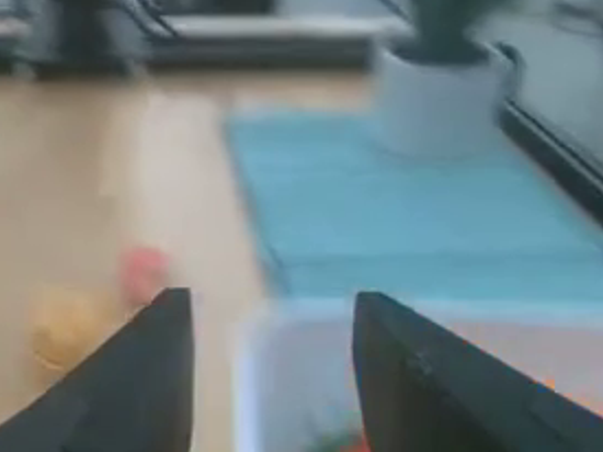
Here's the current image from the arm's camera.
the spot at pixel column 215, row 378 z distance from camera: 34.7 cm
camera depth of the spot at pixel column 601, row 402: 28.6 cm
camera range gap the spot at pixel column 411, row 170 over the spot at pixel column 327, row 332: 29.5 cm
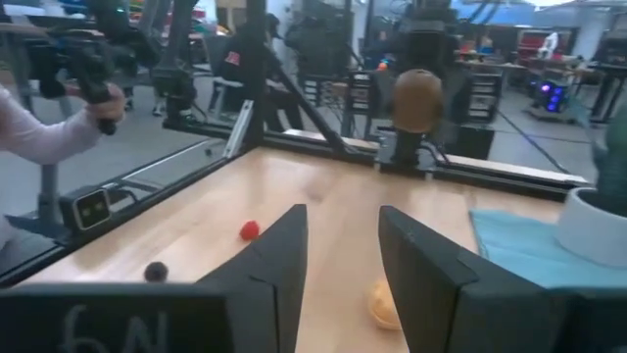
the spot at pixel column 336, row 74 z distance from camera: 210.2 cm
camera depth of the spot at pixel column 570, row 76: 381.5 cm
